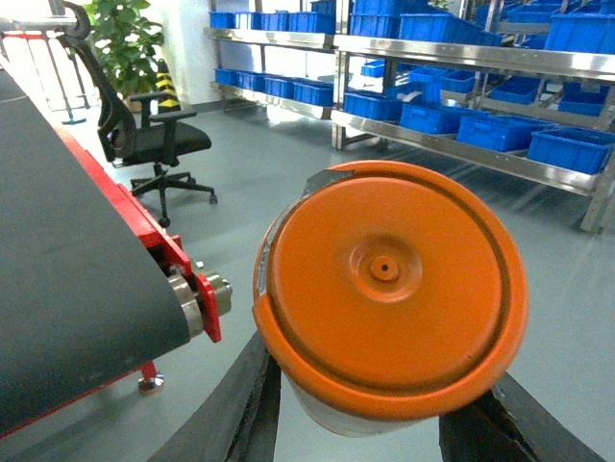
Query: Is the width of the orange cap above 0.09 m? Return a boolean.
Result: false
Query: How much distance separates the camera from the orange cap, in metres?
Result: about 0.064 m
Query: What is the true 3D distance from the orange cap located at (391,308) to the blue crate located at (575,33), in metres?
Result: about 2.390 m
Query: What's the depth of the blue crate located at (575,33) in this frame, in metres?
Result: about 1.843 m
